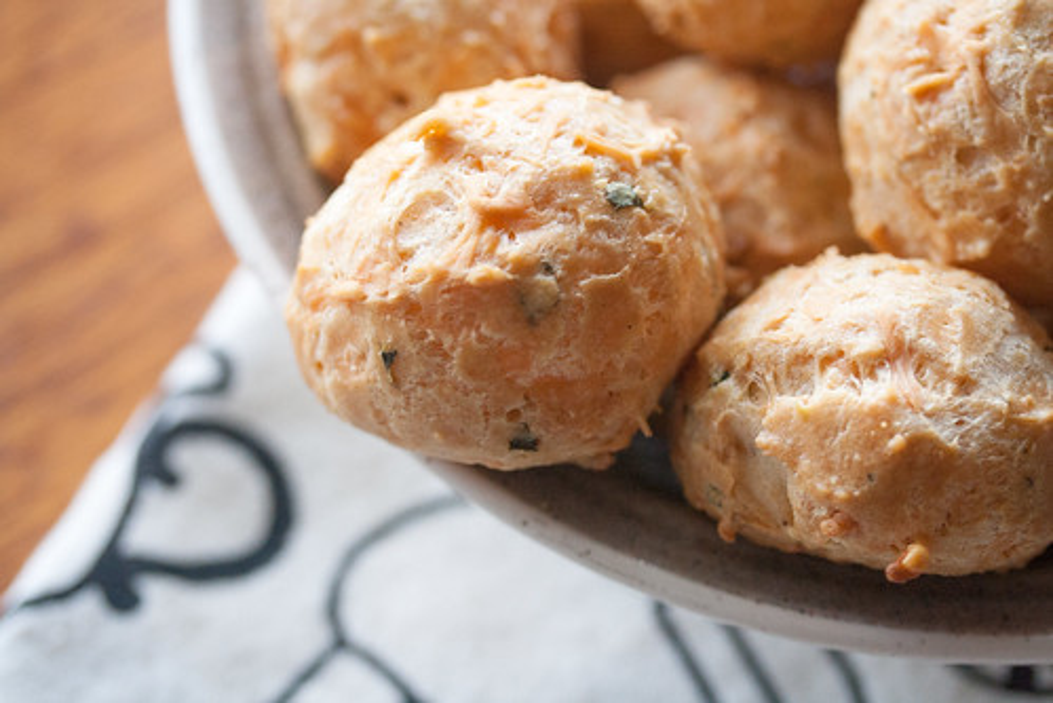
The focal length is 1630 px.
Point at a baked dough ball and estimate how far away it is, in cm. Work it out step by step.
Pixel: (511, 277)
Opposite edges: (304, 366), (701, 193)
Size in pixels = sqrt((701 - 304)^2 + (366 - 193)^2) = 433 px
Physical size: about 5.3 cm
Distance from the camera = focal length * physical size / size in pixels = 1630 * 5.3 / 433 = 20.0 cm
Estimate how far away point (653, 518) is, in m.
0.219
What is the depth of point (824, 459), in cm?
19.6
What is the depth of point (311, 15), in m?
0.228
